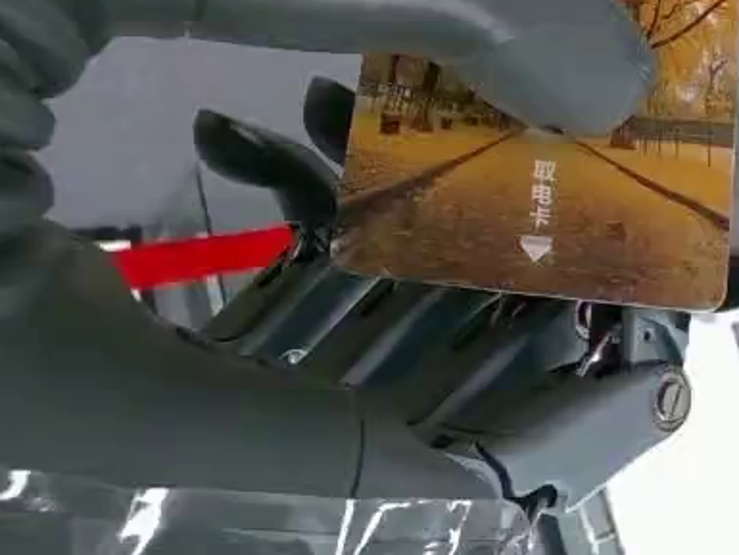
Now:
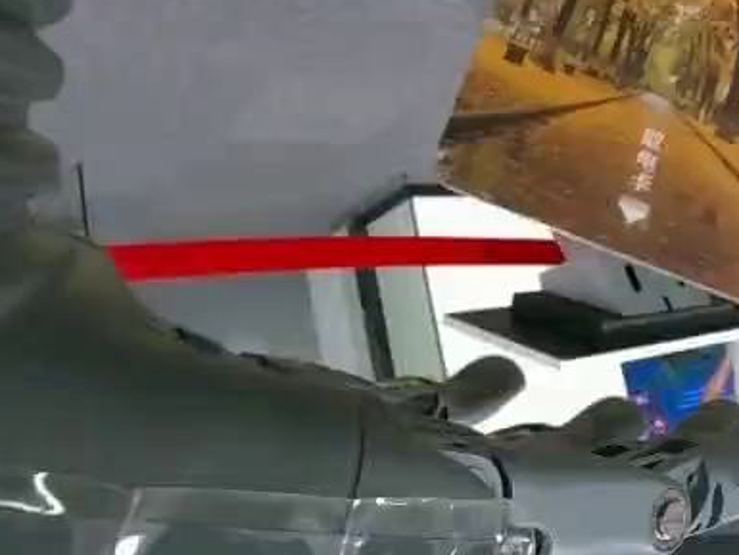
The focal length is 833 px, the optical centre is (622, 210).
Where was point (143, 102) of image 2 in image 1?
[249, 98]
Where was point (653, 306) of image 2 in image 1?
out of view
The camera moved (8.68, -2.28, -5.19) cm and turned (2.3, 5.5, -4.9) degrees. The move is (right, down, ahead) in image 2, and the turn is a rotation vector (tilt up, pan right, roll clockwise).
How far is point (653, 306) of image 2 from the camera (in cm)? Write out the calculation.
Same point in image 1: out of view, so can't triangulate
Depth ≈ 129.4 cm
